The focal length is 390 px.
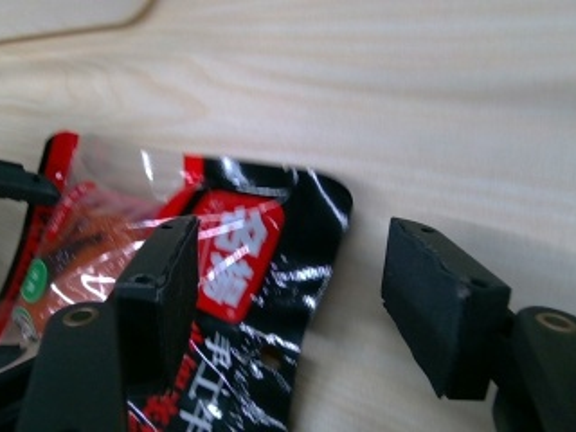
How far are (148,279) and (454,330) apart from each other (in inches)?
2.22

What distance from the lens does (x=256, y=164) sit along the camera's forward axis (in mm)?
142

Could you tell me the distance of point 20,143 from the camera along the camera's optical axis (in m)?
0.227

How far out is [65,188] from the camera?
168 mm

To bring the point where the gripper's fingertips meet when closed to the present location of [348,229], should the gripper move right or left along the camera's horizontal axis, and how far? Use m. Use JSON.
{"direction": "right", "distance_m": 0.022}

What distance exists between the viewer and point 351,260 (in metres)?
0.133

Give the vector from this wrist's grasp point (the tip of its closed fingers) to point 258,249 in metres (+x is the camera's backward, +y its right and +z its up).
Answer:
(-0.020, -0.009, -0.005)

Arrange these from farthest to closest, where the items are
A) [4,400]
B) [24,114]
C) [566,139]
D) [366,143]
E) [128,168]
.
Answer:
[24,114]
[128,168]
[366,143]
[566,139]
[4,400]

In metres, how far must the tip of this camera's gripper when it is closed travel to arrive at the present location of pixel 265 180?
0.035

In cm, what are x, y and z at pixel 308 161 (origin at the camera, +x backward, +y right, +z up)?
(-14.9, 0.7, 2.1)

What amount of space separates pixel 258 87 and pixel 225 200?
0.197 ft

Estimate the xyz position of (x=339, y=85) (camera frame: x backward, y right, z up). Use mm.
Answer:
(-154, 20, 51)

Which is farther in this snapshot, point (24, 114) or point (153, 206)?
point (24, 114)

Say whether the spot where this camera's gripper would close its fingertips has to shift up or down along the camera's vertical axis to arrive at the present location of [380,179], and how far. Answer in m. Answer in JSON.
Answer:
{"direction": "up", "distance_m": 0.019}

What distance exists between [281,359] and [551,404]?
0.267 ft

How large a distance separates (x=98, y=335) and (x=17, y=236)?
18.6 cm

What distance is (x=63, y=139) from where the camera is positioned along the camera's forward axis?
18.3 cm

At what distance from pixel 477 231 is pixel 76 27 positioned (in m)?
0.243

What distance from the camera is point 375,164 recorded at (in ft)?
0.457

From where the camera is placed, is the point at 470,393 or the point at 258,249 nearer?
the point at 470,393

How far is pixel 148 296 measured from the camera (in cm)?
6.7

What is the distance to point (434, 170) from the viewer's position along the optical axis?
0.131 meters

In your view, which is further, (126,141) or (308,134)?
(126,141)

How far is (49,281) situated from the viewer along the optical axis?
0.147 metres

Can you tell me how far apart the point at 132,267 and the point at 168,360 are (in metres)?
0.019

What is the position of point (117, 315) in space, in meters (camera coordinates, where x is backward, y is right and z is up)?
(-0.066, -0.030, -0.017)

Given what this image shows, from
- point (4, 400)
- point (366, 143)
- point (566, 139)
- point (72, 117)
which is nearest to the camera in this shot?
point (4, 400)
